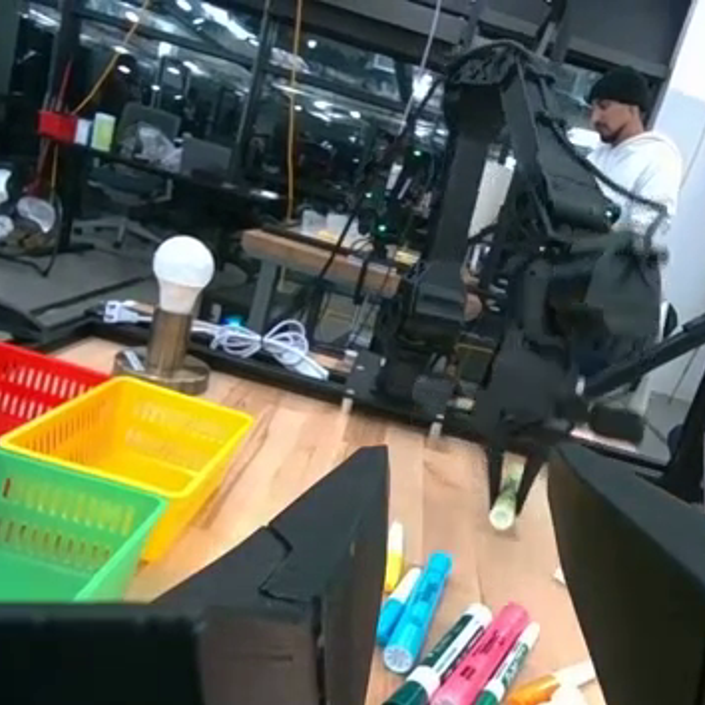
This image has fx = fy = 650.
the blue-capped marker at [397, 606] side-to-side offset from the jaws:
left 0.024 m
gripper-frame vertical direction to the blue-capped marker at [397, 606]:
down
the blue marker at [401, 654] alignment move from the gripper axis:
left 0.020 m; down 0.222 m
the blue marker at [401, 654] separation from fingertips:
0.292 m
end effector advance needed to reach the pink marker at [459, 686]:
0.176 m
